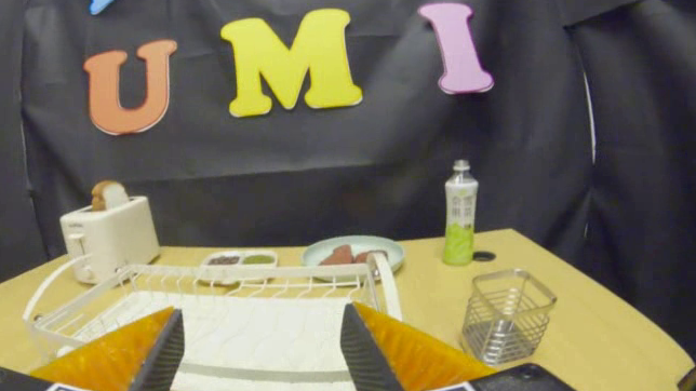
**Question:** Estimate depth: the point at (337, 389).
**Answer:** ~29.6 cm

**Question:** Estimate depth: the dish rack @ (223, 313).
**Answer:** ~46.4 cm

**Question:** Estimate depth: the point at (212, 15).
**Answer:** ~79.6 cm

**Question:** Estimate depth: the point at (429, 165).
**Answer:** ~92.8 cm

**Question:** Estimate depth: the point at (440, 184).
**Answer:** ~93.9 cm

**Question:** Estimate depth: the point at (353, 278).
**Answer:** ~58.4 cm

